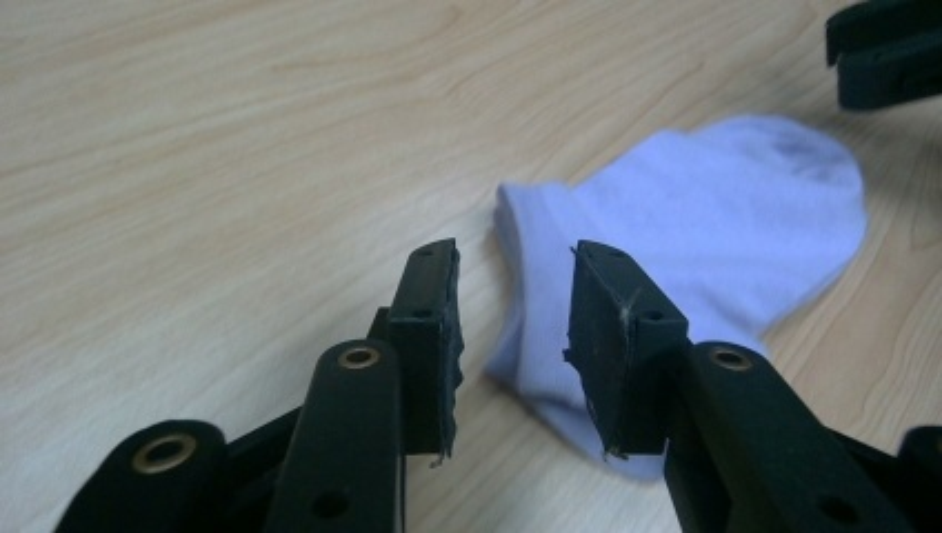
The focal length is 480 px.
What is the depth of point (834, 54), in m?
0.212
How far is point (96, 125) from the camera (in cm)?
16.4
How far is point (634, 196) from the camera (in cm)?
18.9
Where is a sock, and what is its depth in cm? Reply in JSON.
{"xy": [692, 223], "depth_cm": 18.7}
